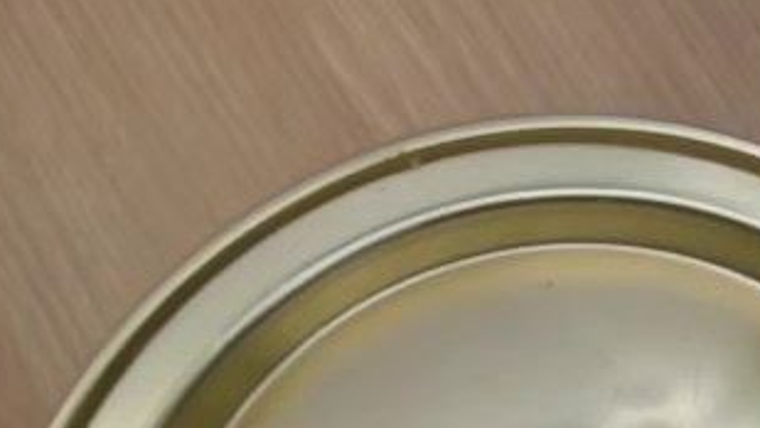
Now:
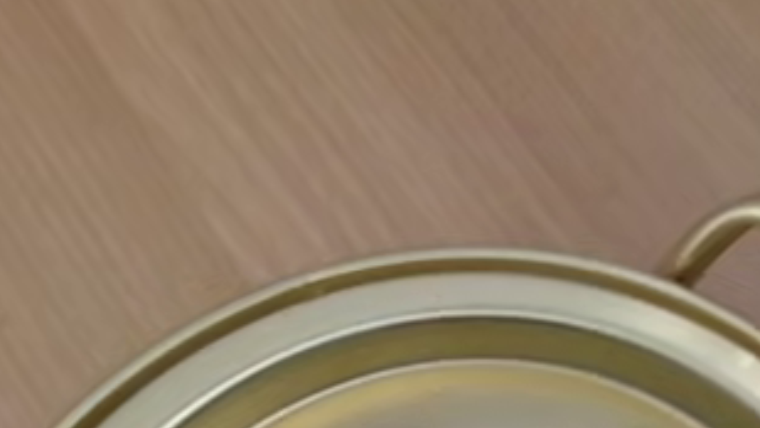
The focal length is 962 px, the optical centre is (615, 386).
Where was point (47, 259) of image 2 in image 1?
[144, 80]
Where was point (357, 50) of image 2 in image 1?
out of view
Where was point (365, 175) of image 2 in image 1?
out of view
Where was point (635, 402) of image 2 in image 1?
out of view
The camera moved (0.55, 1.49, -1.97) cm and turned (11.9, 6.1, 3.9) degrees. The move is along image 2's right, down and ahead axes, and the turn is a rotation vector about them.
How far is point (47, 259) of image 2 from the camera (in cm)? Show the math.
Same point in image 1: (144, 80)
Lens distortion: small
Corrected for the turn = (144, 80) rotated by (-11.9, -6.1, -3.9) degrees = (18, 314)
Parallax in y = 314 - 259 = 55 px
Pixels from centre = 314 - 386 = -72 px
Depth = (focal length × move down - pixels from centre × move ahead) / parallax = (962 × 1.49 - (-72) × (-1.97)) / 55 = (1433.38 - 141.84) / 55 = 1291.54 / 55 = 23.5 cm
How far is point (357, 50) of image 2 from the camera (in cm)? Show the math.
Same point in image 1: out of view, so can't triangulate
Depth by eye ≈ 27.7 cm
